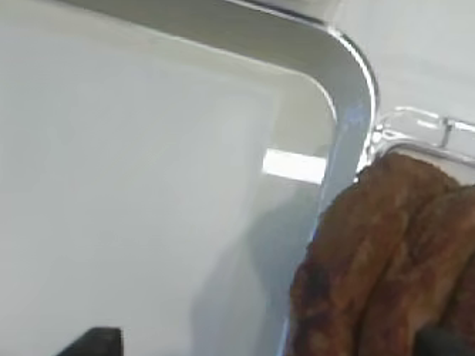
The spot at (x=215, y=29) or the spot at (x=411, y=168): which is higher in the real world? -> the spot at (x=411, y=168)
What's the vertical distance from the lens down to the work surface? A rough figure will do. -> 23 centimetres
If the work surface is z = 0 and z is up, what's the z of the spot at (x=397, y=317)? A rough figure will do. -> 6 centimetres
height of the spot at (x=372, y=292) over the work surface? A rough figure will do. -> 6 centimetres
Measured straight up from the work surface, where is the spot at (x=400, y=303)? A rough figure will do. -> 6 centimetres
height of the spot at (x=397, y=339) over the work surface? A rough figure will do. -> 6 centimetres
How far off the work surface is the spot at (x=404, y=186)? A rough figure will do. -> 6 centimetres
